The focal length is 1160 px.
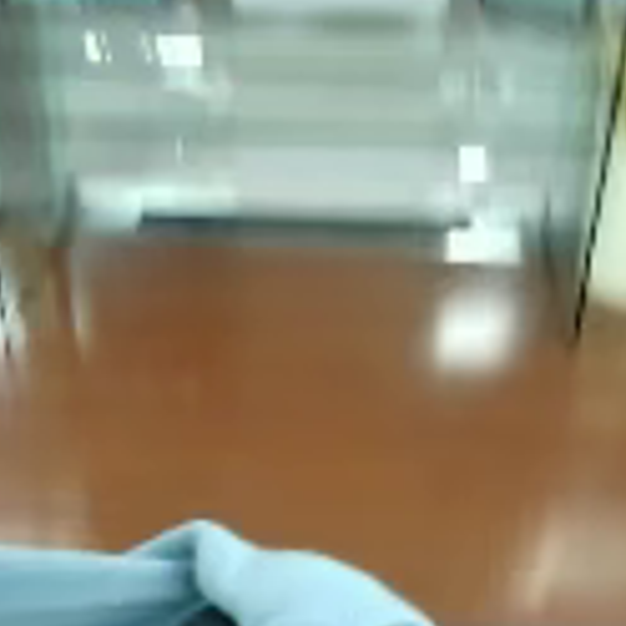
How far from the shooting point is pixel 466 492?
3.606 ft

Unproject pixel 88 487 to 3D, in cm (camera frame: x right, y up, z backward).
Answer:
(-21.4, -16.6, -108.7)

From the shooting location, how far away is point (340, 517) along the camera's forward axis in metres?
1.06

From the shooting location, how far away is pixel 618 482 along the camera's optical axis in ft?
3.68

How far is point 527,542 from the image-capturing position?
3.415 ft

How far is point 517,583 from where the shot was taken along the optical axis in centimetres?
99.5

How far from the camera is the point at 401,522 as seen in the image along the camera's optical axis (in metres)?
1.06

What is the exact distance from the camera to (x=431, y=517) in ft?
3.50

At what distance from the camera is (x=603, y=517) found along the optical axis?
1.07 metres

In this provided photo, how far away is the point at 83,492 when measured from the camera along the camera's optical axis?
108.1cm

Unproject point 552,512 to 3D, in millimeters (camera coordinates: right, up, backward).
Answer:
(222, -186, -1078)
